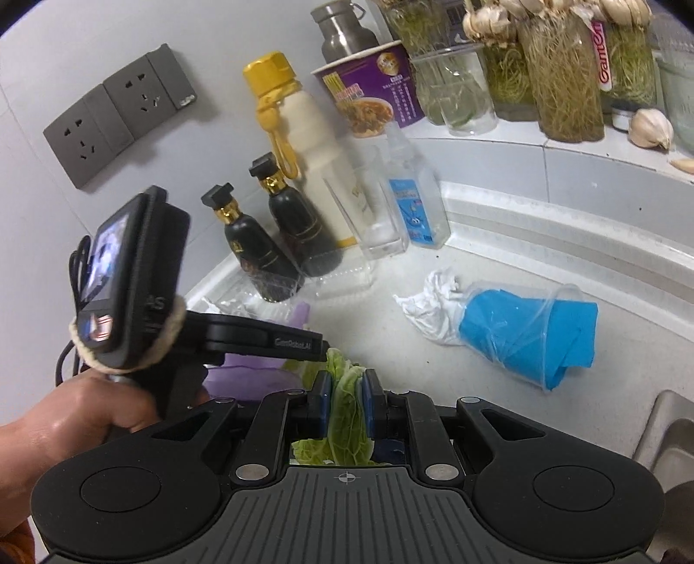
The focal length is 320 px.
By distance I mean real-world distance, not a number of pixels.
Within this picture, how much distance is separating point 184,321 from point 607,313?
284mm

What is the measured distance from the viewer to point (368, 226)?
36.3cm

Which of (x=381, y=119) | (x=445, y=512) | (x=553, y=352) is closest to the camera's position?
(x=445, y=512)

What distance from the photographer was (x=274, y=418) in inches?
3.12

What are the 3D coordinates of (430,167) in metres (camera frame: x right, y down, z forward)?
(0.074, -0.124, 0.282)

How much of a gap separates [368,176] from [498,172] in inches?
5.91

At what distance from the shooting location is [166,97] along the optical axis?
25.3 centimetres

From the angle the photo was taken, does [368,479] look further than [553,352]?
No

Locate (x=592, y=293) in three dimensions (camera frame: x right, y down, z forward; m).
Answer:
(0.196, -0.004, 0.212)

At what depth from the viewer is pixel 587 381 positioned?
171 millimetres

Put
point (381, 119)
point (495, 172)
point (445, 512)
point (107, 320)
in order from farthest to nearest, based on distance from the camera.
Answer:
point (381, 119) → point (495, 172) → point (107, 320) → point (445, 512)

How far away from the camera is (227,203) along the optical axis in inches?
11.81

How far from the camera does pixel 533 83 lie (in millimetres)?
177

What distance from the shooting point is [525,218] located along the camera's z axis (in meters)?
0.24

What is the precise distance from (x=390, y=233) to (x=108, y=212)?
31.2 centimetres

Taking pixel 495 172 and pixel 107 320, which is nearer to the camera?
pixel 107 320

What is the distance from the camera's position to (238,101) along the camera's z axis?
0.31 metres

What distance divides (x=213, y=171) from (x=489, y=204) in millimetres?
293

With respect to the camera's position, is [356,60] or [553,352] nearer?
[553,352]

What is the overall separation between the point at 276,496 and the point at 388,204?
28.8 centimetres

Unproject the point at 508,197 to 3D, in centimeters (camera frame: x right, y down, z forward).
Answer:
(13.7, -8.9, 25.2)

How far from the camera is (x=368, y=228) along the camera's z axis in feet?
1.19
